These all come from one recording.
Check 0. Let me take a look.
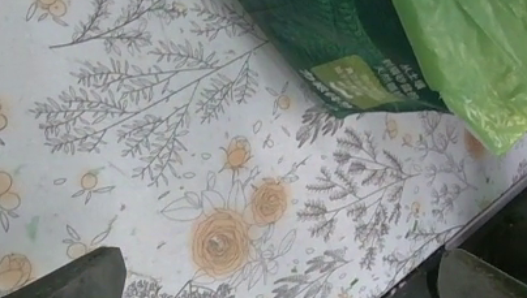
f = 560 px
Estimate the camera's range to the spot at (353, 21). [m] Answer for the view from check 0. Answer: 0.271 meters
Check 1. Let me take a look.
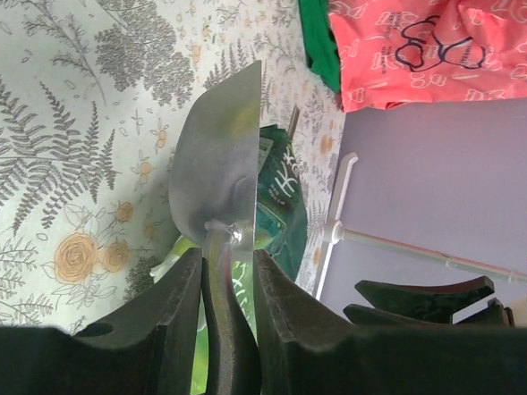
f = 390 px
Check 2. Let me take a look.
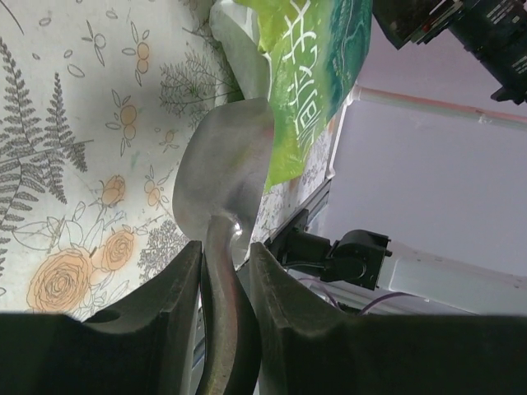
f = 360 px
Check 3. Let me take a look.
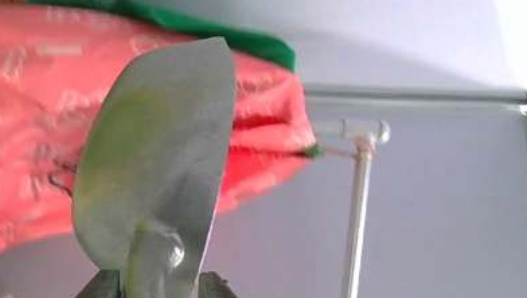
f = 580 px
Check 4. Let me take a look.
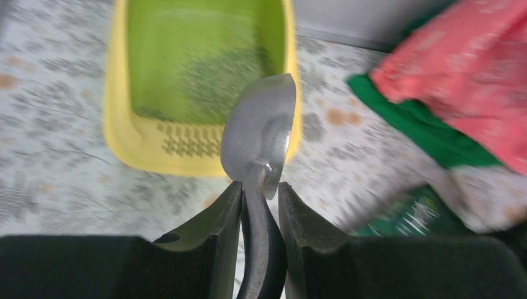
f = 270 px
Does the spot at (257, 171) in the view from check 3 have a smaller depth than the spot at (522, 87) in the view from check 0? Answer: no
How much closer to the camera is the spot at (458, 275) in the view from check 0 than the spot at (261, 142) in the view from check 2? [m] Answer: 0.030 meters
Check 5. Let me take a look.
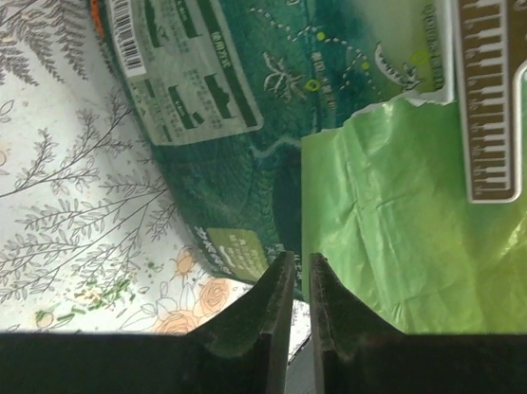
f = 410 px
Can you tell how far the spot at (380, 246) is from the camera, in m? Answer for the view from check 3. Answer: 1.049 meters
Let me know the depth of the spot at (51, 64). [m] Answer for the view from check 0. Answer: 0.283 meters
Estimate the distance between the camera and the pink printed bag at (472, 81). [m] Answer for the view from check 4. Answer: 0.484 meters
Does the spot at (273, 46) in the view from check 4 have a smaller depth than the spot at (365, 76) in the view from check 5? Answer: no
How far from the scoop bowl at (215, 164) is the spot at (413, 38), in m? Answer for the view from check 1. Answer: 0.686 meters
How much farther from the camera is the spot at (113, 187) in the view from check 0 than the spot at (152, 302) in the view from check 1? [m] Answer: 0.213 meters
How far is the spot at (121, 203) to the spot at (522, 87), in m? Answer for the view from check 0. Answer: 0.209 meters
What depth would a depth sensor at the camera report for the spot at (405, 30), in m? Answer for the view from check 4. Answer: 0.591 meters
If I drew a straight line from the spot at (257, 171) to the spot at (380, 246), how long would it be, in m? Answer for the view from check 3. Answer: 0.379 meters
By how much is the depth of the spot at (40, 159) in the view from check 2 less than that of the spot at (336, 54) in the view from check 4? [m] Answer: 0.433 meters
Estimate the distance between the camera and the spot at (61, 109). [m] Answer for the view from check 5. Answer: 0.228 meters
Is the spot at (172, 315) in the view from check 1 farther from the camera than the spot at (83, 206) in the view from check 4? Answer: no
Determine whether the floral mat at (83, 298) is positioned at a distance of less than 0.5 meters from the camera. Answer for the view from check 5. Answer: yes
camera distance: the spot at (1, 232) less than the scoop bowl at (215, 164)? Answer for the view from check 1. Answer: no
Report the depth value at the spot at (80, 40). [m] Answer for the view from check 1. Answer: 0.263 meters
